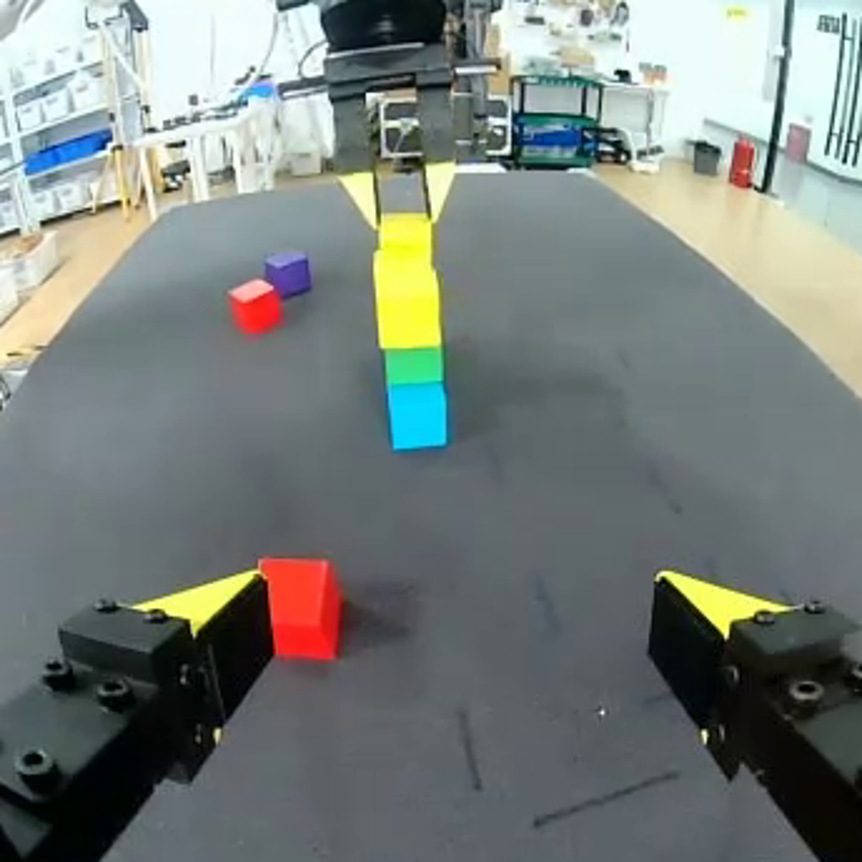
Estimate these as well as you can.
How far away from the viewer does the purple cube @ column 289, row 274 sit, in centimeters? 42.6
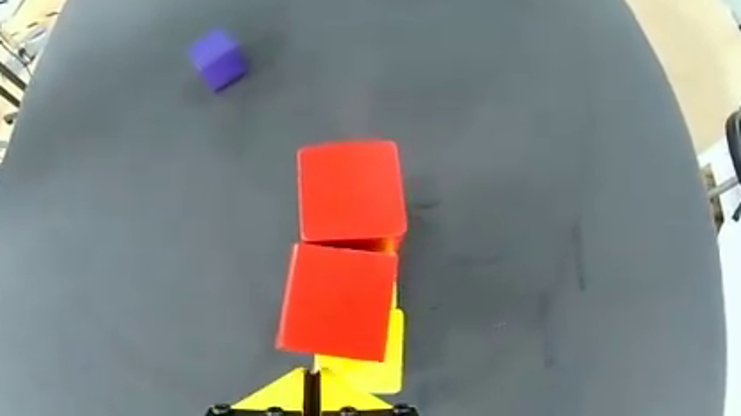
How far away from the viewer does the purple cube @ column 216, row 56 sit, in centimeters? 23.6
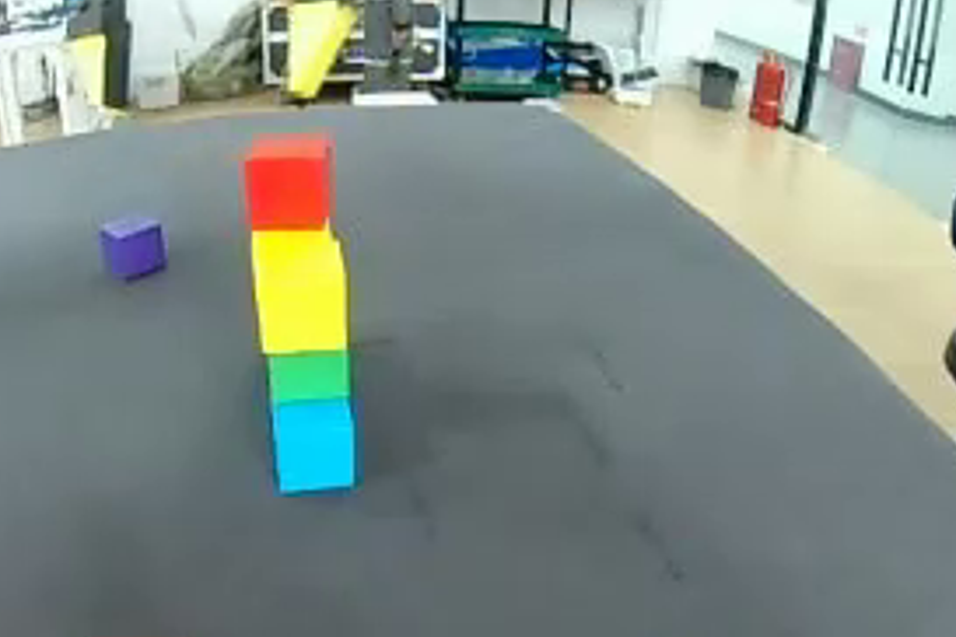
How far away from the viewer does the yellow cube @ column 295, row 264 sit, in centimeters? 25.6
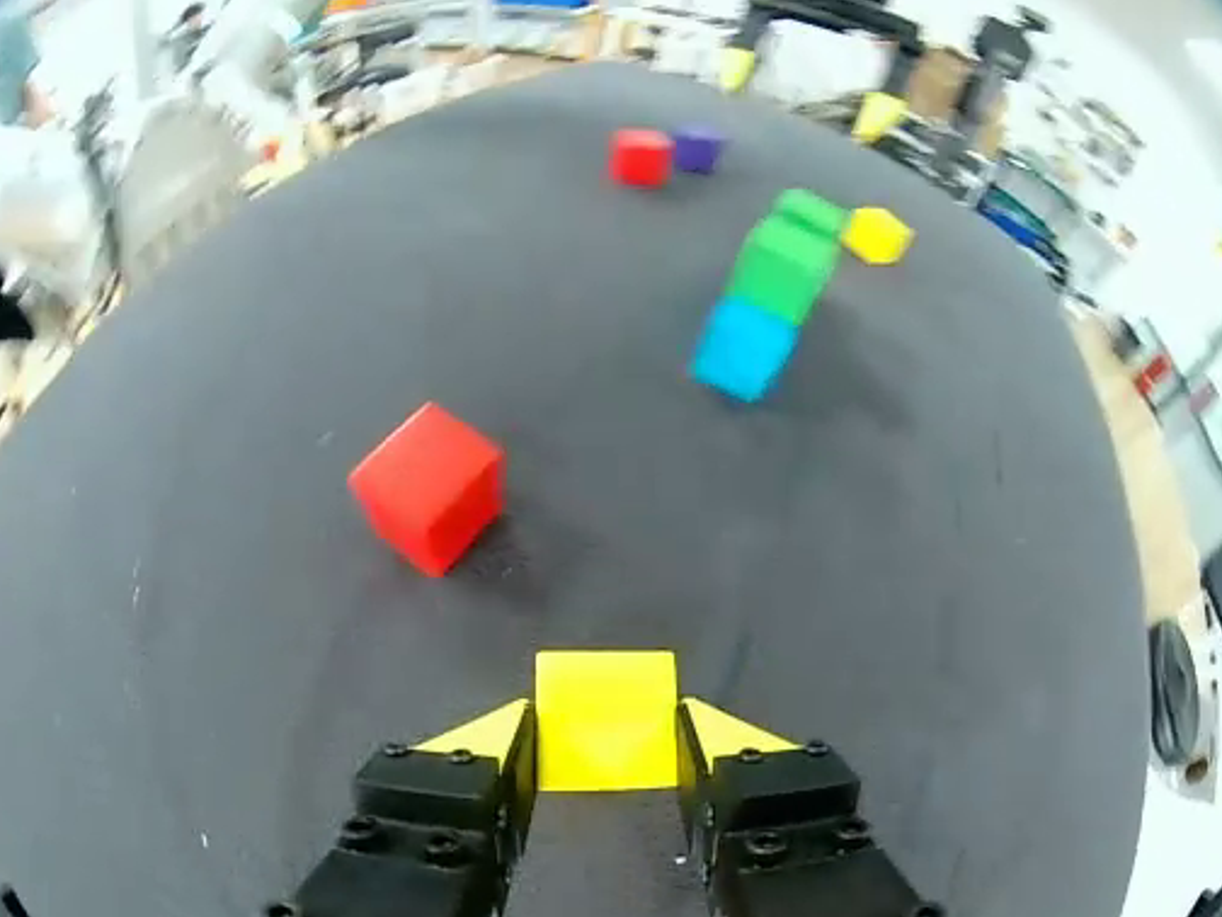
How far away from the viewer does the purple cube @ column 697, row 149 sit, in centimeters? 29.2
